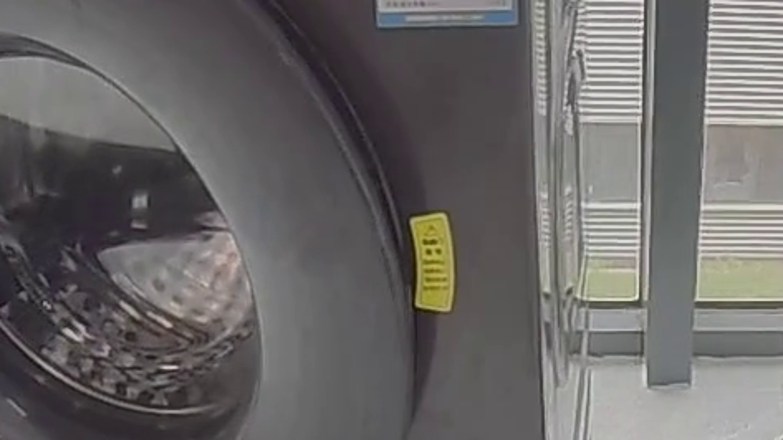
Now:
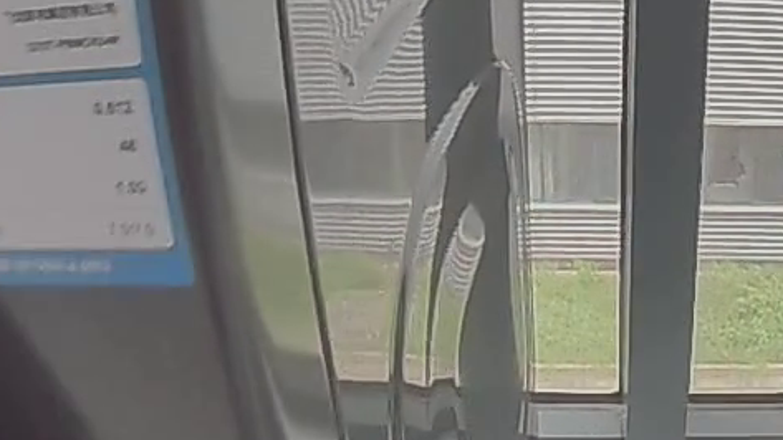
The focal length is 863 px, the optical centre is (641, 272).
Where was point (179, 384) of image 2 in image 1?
[502, 68]
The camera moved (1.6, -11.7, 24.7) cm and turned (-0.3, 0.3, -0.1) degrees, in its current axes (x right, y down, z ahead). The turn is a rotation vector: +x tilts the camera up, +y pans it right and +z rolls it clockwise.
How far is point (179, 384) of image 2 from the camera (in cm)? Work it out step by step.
Match in image 1: (502, 68)
Lens distortion: too large to triangulate
Depth ≈ 14.3 cm
